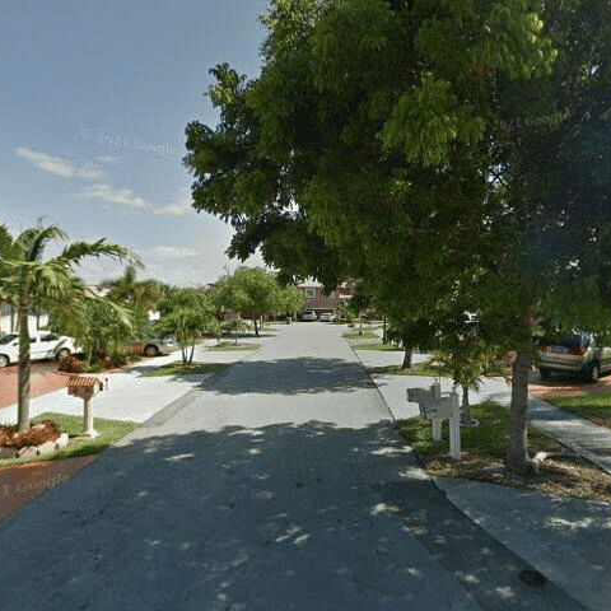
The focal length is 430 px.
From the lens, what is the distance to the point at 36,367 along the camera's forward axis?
753 inches

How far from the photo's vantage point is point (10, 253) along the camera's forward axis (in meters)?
8.51

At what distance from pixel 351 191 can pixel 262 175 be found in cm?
112

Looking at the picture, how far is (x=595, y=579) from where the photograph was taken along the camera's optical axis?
391cm

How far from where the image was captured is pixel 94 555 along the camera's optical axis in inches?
186

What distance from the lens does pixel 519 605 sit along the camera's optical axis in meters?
3.63

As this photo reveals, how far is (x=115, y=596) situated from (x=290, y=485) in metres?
2.80

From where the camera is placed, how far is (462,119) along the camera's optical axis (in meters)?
3.76

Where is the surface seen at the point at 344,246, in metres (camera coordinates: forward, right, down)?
(5.14, 0.48, -0.71)

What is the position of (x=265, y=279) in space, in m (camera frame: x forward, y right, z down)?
(37.80, -3.35, -2.27)

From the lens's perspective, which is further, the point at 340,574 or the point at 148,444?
the point at 148,444

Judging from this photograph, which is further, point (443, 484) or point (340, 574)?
point (443, 484)

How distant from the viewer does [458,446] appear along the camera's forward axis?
7.23 metres

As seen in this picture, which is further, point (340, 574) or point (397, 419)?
point (397, 419)

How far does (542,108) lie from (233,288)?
32.0 m

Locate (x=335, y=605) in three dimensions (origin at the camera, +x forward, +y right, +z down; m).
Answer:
(3.77, 0.27, 2.62)

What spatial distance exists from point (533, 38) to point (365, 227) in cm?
209

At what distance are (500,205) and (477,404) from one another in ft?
23.7

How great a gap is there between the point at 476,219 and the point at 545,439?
5183 millimetres

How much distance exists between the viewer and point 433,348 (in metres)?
6.55

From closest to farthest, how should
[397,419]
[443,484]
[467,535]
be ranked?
[467,535]
[443,484]
[397,419]

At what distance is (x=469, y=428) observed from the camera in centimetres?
891

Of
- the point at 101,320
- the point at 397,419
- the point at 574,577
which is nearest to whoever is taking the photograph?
the point at 574,577
